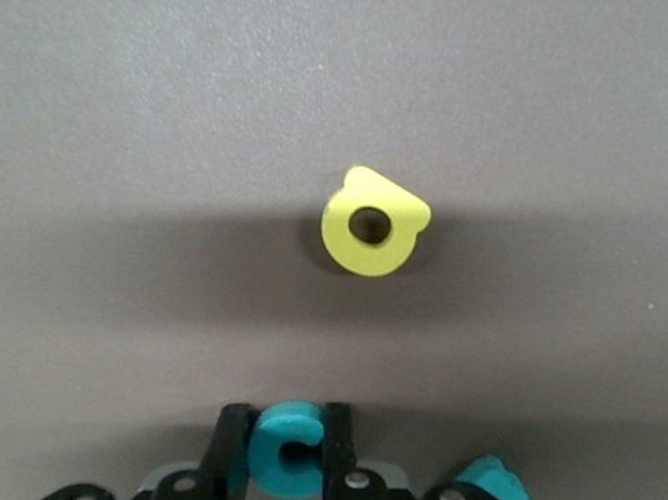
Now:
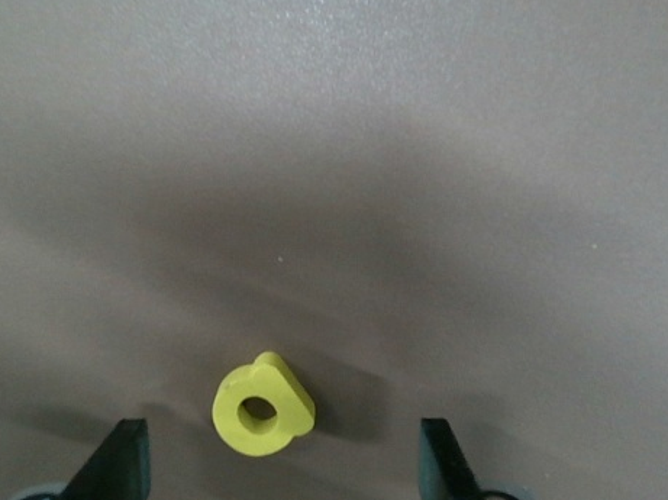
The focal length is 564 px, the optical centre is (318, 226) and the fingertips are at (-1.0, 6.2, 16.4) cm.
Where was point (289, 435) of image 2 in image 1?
[412, 234]
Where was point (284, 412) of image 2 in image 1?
[396, 210]
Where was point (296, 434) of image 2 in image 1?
[418, 230]
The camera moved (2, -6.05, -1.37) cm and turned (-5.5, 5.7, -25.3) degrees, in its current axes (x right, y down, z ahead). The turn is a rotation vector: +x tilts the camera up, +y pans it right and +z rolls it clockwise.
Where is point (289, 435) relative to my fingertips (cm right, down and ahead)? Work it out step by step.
Same point in image 1: (412, 234)
Lens distortion: small
Without the rotation = (412, 234) rotated by (5.5, -5.7, 25.3) degrees = (356, 209)
Parallax in y = 209 - 435 = -226 px
Pixels from centre = 209 - 226 = -17 px
Depth = (focal length · move down - pixels from centre · move ahead) / parallax = (564 · (-6.05) - (-17) · (-1.37)) / (-226) = (-3412.2 - 23.29) / (-226) = -3435.49 / (-226) = 15.2 cm
Right of the camera = (x - centre x) · depth / focal length = (289 - 318) · 15.2 / 564 = -0.8 cm
Down from the camera = (y - centre y) · depth / focal length = (435 - 226) · 15.2 / 564 = 5.6 cm
Offset = (right, down, depth) - fingertips = (-0.8, 5.6, 15.2) - (-1.0, 6.2, 16.4) = (0.2, -0.6, -1.2) cm
Between the fingers? yes
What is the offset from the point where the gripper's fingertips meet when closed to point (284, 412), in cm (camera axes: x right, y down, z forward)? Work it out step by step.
Same point in image 1: (396, 210)
Lens distortion: small
Without the rotation = (396, 210) rotated by (5.5, -5.7, 25.3) degrees = (352, 180)
Parallax in y = 180 - 412 = -232 px
Pixels from centre = 180 - 226 = -46 px
Depth = (focal length · move down - pixels from centre · move ahead) / parallax = (564 · (-6.05) - (-46) · (-1.37)) / (-232) = (-3412.2 - 63.02) / (-232) = -3475.22 / (-232) = 15.0 cm
Right of the camera = (x - centre x) · depth / focal length = (284 - 318) · 15.0 / 564 = -0.9 cm
Down from the camera = (y - centre y) · depth / focal length = (412 - 226) · 15.0 / 564 = 4.9 cm
Offset = (right, down, depth) - fingertips = (-0.9, 4.9, 15.0) - (-1.0, 6.2, 16.4) = (0.1, -1.3, -1.4) cm
Between the fingers? maybe
